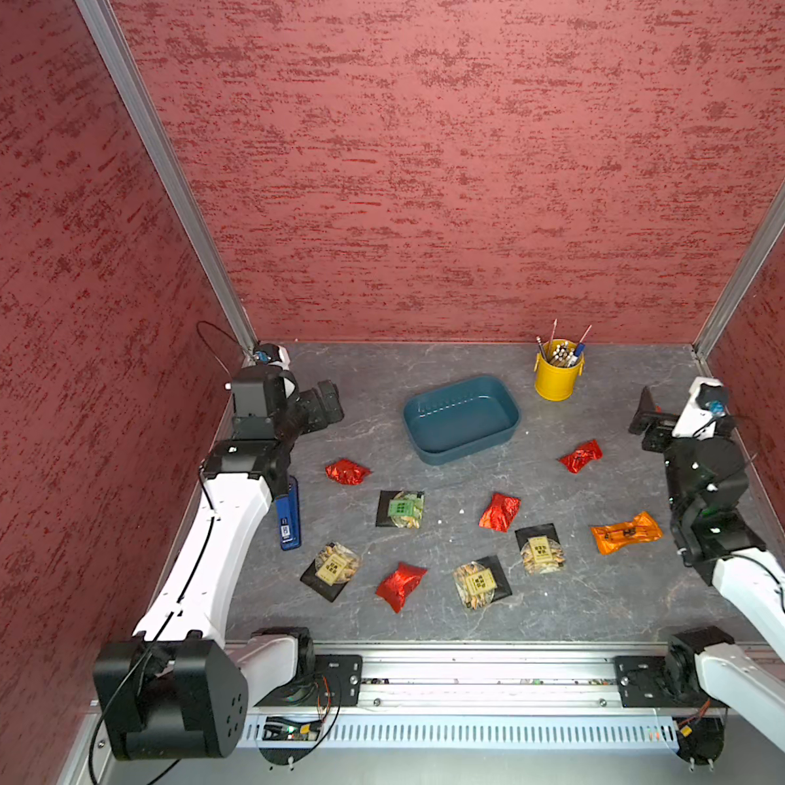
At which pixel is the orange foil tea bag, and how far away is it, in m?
(607, 538), 0.883 m
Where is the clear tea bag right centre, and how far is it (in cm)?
(541, 551), 88.9 cm
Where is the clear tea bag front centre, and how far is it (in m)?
(475, 585), 0.851 m
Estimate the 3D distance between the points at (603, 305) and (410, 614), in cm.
83.4
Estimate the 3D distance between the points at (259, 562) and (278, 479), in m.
0.384
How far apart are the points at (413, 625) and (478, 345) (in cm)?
68.9
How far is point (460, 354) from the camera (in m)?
1.221
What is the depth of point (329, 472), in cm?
96.1
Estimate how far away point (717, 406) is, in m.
0.620
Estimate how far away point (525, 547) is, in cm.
89.7
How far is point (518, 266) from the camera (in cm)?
108.4
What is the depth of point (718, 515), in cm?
62.3
